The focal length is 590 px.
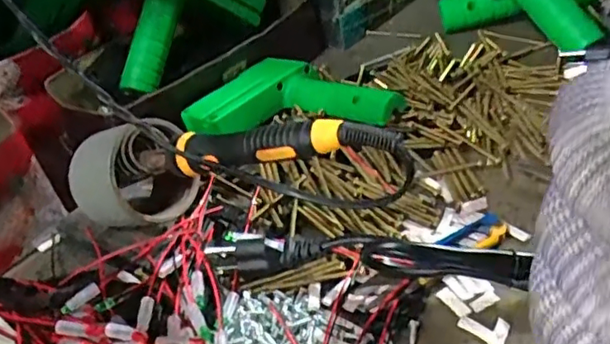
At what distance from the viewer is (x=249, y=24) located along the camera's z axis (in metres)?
0.557

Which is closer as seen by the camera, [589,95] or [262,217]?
[589,95]

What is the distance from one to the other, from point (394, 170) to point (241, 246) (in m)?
0.132

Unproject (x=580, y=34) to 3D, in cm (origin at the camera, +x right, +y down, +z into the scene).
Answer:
(22.1, -11.0, 47.3)

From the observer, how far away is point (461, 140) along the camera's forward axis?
426 millimetres

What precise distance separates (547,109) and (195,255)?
28.0 centimetres

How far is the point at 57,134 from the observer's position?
51.8 centimetres

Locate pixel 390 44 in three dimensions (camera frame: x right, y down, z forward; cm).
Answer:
(8.3, -12.4, 57.2)

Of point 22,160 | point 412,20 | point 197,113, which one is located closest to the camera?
point 22,160

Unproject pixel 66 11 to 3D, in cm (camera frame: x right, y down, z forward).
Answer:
(-21.2, -14.2, 52.4)

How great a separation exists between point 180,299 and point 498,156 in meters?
0.234

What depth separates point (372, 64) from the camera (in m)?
0.523

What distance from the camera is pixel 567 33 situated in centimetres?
47.9

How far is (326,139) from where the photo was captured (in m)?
0.282

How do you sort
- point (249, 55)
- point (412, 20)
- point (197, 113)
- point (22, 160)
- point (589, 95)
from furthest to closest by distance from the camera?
point (412, 20) > point (249, 55) > point (197, 113) > point (22, 160) > point (589, 95)

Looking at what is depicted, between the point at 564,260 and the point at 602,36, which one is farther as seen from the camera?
the point at 602,36

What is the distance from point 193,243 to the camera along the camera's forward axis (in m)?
0.364

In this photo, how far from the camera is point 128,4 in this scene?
0.530 meters

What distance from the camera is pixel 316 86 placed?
468 mm

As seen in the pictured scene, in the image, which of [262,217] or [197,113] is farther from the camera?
[197,113]

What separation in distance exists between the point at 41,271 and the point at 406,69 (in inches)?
12.76

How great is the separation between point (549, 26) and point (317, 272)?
29.8 cm

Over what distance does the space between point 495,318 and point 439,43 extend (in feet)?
0.977
